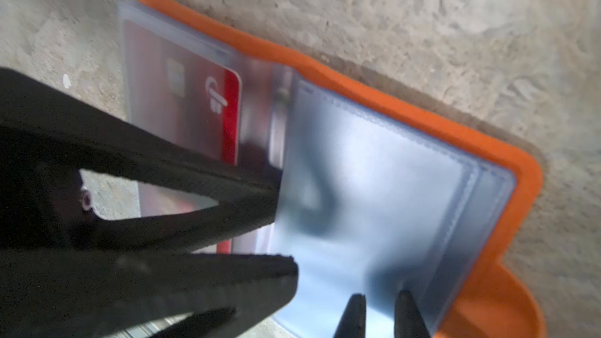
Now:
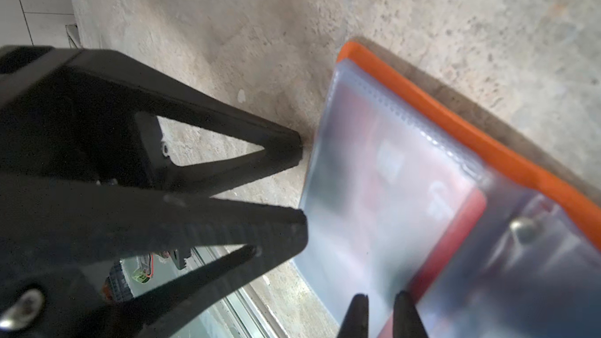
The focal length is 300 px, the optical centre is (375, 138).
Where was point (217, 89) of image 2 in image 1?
[43, 80]
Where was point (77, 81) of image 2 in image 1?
moved
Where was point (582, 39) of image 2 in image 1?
out of view
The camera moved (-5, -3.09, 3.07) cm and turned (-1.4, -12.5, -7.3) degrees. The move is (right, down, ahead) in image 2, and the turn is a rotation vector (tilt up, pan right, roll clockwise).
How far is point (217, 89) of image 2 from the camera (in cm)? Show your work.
In image 1: (43, 80)
Lens distortion: small
Corrected for the turn = (43, 80) rotated by (1.4, 12.5, 7.3) degrees = (168, 52)
Disparity in x = 168 − 217 = -49 px
Pixels from centre = 168 − 375 = -207 px
Depth = (focal length × move right − pixels from centre × move ahead) ÷ disparity = (300 × (-5) − (-207) × 3.07) ÷ (-49) = (-1500 − (-635.49)) ÷ (-49) = -864.51 ÷ (-49) = 17.6 cm
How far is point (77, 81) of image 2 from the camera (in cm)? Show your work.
In image 1: it moved, so can't triangulate
Estimated depth ≈ 10.3 cm
